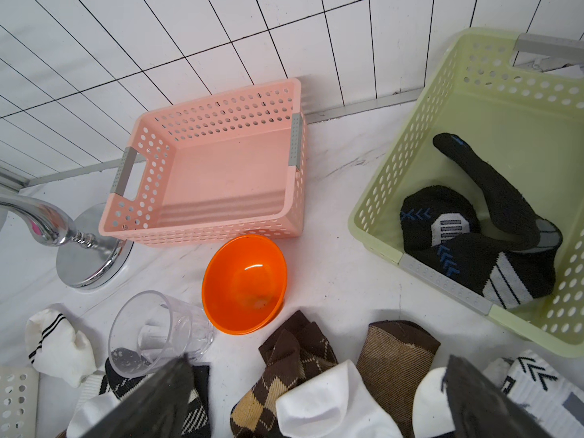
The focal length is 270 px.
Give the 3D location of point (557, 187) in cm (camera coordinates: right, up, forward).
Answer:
(31.4, 3.5, 28.6)

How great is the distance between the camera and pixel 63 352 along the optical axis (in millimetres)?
437

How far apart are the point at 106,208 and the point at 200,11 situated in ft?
0.943

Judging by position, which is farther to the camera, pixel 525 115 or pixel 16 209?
pixel 16 209

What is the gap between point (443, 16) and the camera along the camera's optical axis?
33.3 centimetres

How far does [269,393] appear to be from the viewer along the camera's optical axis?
0.923ft

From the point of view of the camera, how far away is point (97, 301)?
1.561 ft

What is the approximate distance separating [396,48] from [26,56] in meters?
0.543

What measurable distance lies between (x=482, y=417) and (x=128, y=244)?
20.97 inches

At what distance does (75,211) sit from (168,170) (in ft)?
0.767

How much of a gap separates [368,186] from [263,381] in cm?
22.4

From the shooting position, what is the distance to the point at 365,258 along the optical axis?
0.340m

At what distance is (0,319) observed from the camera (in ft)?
1.786

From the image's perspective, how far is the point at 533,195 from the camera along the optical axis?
0.292m

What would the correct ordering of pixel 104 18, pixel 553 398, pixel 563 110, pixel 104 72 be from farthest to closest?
1. pixel 104 72
2. pixel 104 18
3. pixel 563 110
4. pixel 553 398

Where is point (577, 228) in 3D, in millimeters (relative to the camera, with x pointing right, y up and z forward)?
(308, -9, 260)

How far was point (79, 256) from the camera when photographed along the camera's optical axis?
19.69 inches

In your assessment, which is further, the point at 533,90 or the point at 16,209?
the point at 16,209

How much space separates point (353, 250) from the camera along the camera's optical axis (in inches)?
13.80

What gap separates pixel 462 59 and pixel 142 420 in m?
0.450

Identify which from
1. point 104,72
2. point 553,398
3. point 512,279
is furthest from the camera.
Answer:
point 104,72

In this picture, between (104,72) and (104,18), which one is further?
(104,72)

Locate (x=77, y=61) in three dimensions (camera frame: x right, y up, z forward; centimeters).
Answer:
(-31.9, 22.0, 43.4)
